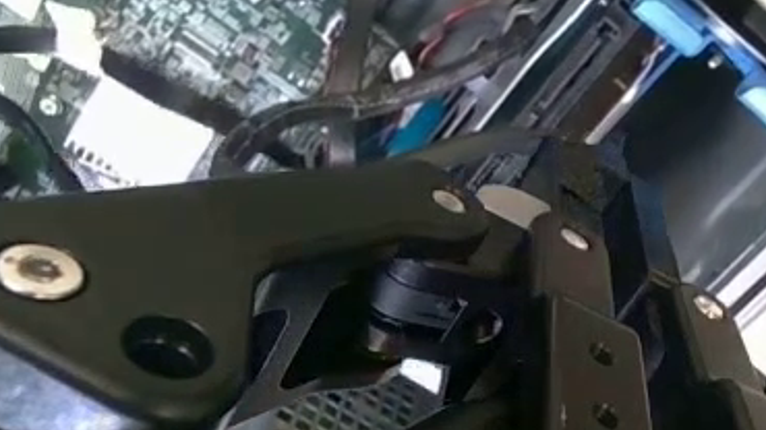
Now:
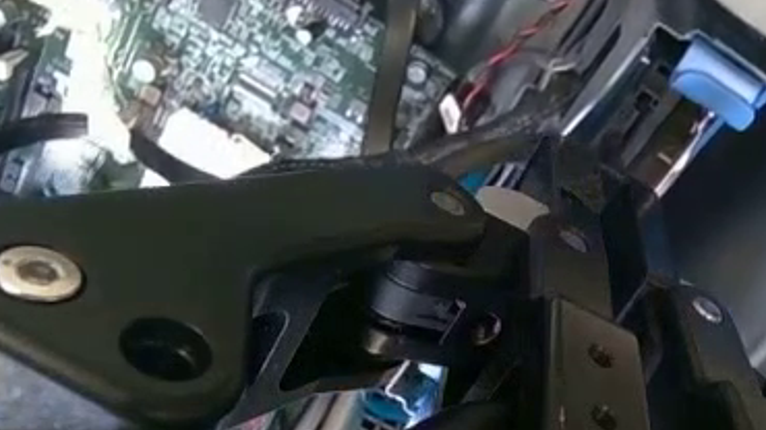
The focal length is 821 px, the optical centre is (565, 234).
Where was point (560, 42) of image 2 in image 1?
[515, 0]
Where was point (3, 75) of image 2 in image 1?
out of view
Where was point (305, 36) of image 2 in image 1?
out of view
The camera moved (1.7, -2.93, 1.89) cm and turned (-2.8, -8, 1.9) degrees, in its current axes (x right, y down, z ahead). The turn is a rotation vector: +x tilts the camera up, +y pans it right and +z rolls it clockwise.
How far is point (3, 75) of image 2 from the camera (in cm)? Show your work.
Match in image 1: out of view, so can't triangulate
Estimated depth ≈ 28.8 cm
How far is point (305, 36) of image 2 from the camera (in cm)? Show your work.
Match in image 1: out of view, so can't triangulate
Estimated depth ≈ 28.3 cm
